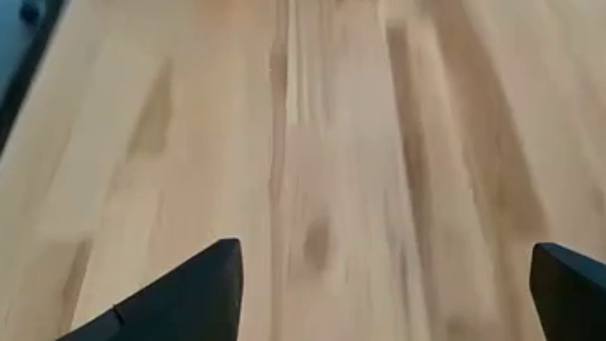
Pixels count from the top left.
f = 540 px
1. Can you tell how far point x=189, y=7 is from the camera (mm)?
The depth is 542 mm.
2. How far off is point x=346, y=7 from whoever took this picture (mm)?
513 mm from the camera.
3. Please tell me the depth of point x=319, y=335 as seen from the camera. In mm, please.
325 mm.
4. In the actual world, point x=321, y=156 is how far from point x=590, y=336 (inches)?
Looks like 13.0 in.
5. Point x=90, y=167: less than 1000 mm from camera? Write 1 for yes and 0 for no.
1
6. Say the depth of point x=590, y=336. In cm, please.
I'd say 8.2 cm.
